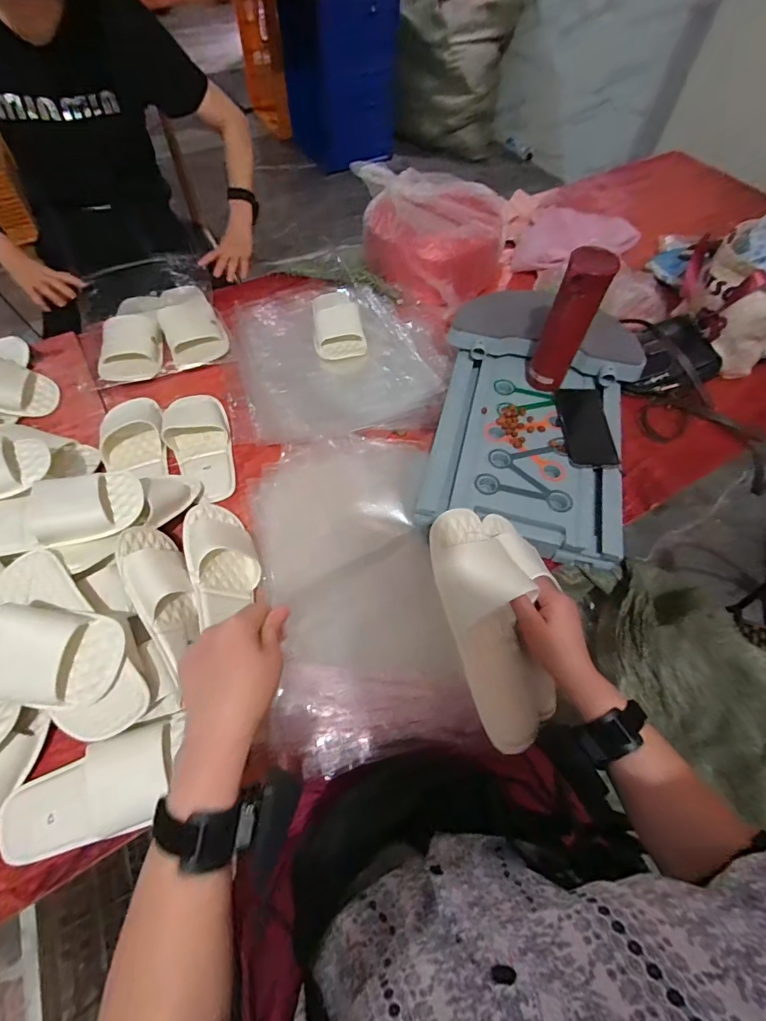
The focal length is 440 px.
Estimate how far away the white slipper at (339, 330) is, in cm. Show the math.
Edges: (339, 289), (339, 361)
True size across the view ~ 14.4 cm
Apparent size = 361 - 289 = 72 px
Depth = focal length * true size / apparent size = 440 * 14.4 / 72 = 88.0 cm
